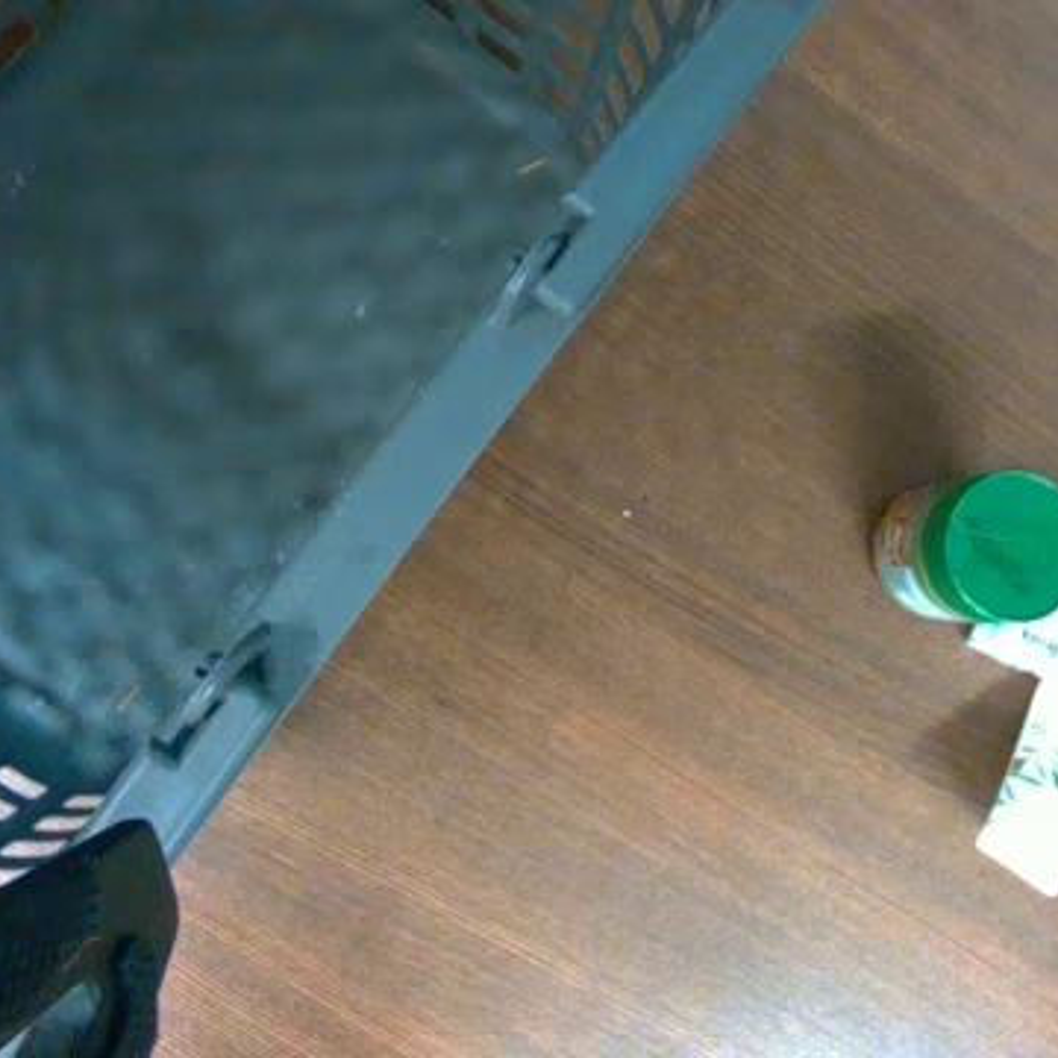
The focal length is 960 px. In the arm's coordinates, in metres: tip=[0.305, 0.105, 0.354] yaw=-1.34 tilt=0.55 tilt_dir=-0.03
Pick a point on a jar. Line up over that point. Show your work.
Jar: pixel (983, 545)
Going straight down, the gripper lands at: (525, 653)
Error right in the image ≈ 0.189 m
Error up in the image ≈ 0.050 m
Image right, in the arm's axes = (cos(yaw), sin(yaw)) = (cos(-1.34), sin(-1.34)) = (0.229, -0.973)
Image up, in the arm's axes = (-sin(yaw), cos(yaw)) = (0.973, 0.229)
Move = error right × image right + error up × image up = 0.189 × (0.229, -0.973) + 0.050 × (0.973, 0.229) = (0.092, -0.172) m
Target = tip + move = (0.305, 0.105) + (0.092, -0.172) = (0.397, -0.067) m
Distance to move = √(0.092² + (-0.172)²) = 0.195 m
Lined up before moving (within 0.02 m)? 0.195 ≥ 0.02, so no
